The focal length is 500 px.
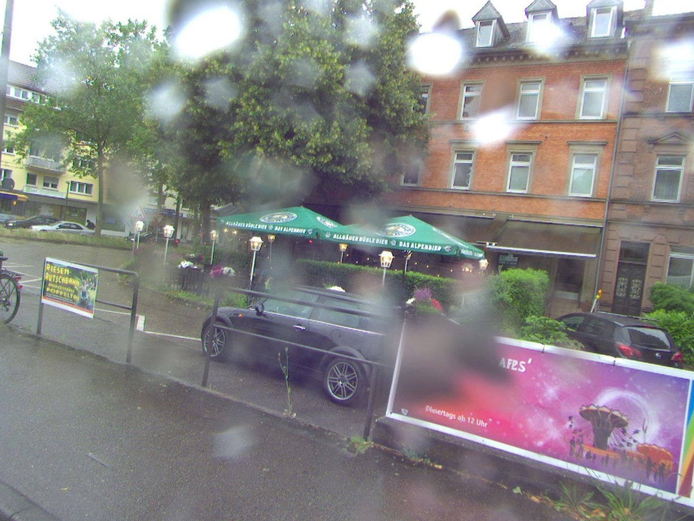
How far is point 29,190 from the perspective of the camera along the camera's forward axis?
1978 inches

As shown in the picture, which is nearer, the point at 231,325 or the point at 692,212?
the point at 231,325

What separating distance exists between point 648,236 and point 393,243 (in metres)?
14.2

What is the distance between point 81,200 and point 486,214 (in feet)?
157

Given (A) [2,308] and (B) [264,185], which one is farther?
(B) [264,185]

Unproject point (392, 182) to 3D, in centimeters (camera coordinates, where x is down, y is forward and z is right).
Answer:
(-413, 2739, 247)

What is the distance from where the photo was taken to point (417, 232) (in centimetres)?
1406

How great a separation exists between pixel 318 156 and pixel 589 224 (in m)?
12.9

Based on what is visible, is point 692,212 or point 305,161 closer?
point 305,161

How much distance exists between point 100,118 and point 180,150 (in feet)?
47.2

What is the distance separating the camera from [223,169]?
2075 cm

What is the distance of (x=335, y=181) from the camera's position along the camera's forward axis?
21222mm

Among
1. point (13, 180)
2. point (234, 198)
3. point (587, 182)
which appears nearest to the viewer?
point (587, 182)

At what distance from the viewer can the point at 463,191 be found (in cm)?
2538

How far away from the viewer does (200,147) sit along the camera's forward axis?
20.7m

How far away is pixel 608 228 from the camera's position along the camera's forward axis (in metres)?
22.4

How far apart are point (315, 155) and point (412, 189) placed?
359 inches

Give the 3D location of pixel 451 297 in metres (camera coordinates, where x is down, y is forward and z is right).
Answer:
(1.31, 18.39, 3.81)

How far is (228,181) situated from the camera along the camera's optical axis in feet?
68.6

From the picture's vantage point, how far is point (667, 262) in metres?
21.4

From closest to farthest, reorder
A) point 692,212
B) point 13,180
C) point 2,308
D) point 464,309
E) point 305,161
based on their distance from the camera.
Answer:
point 2,308
point 464,309
point 305,161
point 692,212
point 13,180

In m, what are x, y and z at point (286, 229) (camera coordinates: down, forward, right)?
(-0.91, 15.36, -1.91)

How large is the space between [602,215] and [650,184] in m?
2.18
